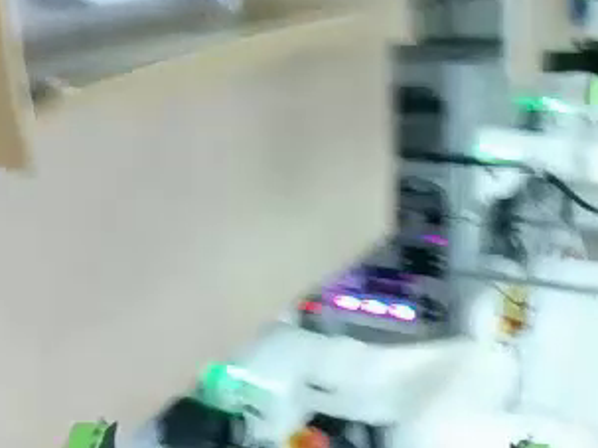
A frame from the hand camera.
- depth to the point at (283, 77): 0.828 metres.
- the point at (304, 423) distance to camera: 1.096 metres.
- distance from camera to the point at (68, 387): 0.602 metres.
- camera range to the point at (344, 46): 0.939 metres.
